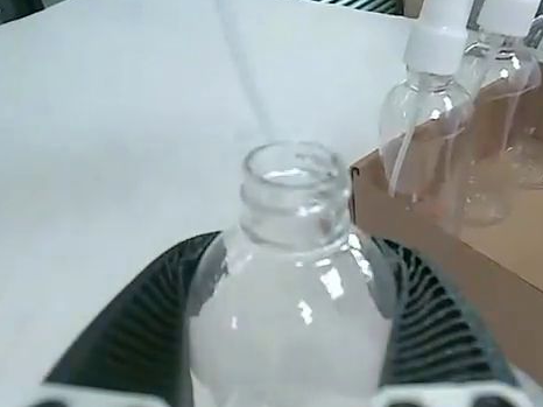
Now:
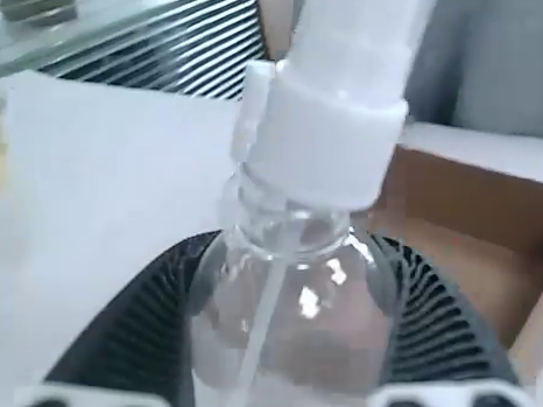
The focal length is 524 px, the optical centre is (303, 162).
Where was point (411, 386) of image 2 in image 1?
on the gripper
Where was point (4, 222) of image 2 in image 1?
[142, 112]
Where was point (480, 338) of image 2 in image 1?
on the gripper
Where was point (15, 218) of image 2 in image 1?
[153, 110]
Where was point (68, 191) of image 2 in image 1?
[201, 90]
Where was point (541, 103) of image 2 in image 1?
out of view
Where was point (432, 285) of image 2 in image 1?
on the gripper
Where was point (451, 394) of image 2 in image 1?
on the gripper
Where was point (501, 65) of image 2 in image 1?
out of view
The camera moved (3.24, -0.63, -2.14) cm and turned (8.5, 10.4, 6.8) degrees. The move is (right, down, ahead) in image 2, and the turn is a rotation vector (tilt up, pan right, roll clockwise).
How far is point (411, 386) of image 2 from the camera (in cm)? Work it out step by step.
In image 1: it moves with the camera, so can't triangulate
Estimated depth ≈ 7.8 cm
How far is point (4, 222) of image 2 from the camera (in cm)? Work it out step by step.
In image 1: (142, 112)
Lens distortion: small
With the camera's turn undone = (142, 112) rotated by (-8.5, -10.4, -6.8) degrees = (30, 216)
Shift in x = 30 − 4 = 26 px
Pixels from centre = 30 − 303 = -273 px
Depth = (focal length × move right − pixels from centre × move ahead) / shift = (524 × 3.24 − (-273) × (-2.14)) / 26 = (1697.76 − 584.22) / 26 = 1113.54 / 26 = 42.8 cm
